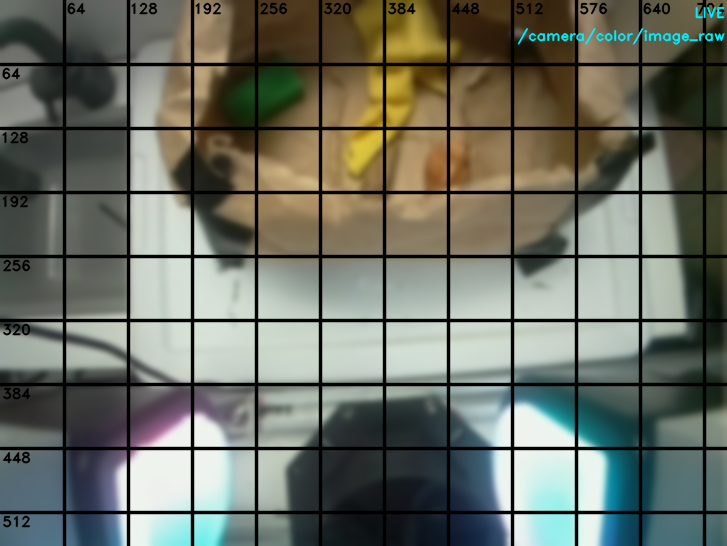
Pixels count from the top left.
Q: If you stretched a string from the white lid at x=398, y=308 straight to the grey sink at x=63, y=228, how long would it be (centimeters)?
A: ~33.5 cm
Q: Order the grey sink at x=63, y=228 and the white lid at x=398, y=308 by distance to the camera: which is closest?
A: the white lid
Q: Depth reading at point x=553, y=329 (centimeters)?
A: ~28.2 cm
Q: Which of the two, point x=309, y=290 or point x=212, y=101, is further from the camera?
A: point x=309, y=290
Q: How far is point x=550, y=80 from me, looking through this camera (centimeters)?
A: ~28.0 cm
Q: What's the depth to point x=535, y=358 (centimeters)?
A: ~28.1 cm
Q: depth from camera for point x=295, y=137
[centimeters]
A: ~30.2 cm
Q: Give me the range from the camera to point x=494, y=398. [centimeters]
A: ~28.0 cm
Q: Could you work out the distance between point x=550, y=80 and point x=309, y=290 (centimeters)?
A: ~25.0 cm
